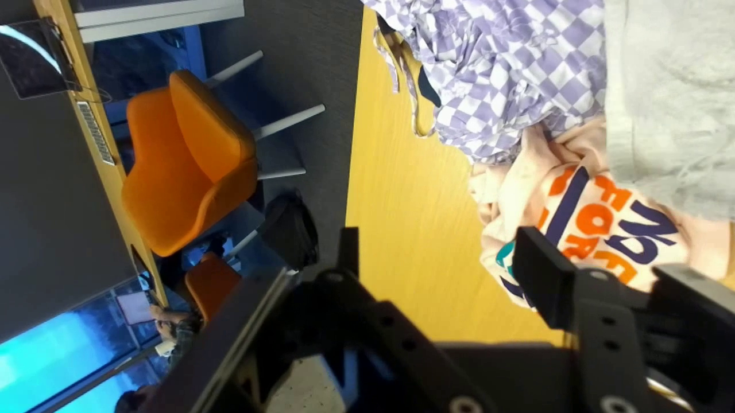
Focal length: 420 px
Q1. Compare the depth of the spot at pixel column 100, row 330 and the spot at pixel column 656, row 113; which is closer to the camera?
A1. spot at pixel column 656, row 113

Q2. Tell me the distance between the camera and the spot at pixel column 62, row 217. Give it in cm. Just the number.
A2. 234

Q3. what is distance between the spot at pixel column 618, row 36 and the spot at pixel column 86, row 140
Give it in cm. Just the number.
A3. 260

